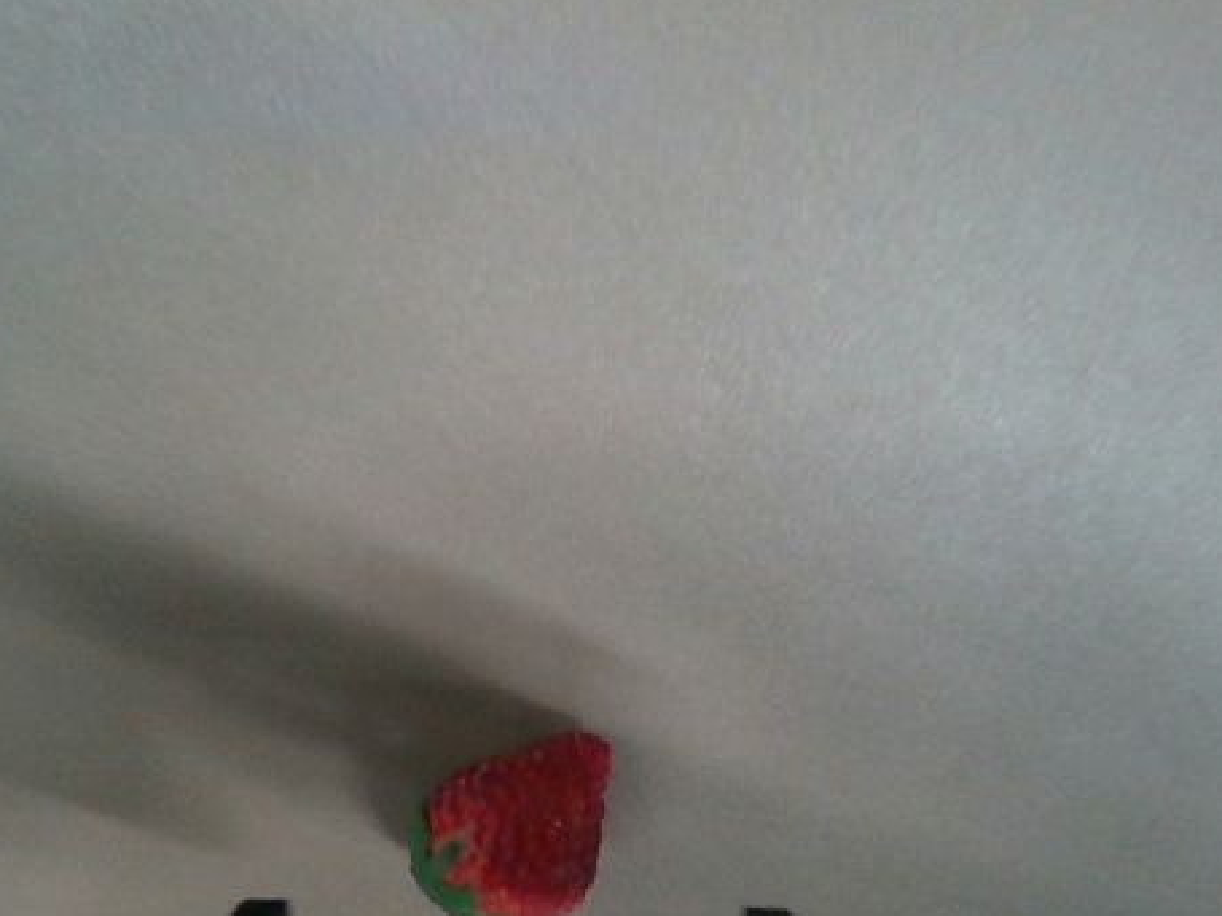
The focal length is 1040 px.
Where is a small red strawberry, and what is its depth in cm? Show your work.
Pixel: (508, 839)
Endpoints: (426, 818), (599, 841)
Span in pixels = √((599 - 426)² + (841 - 818)²) = 175 px
Actual span ≈ 3.0 cm
Distance from the camera = focal length · actual span / span in pixels = 1040 · 3.0 / 175 = 17.8 cm
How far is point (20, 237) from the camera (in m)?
0.155
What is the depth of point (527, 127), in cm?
15.6
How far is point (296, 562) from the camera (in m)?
0.175
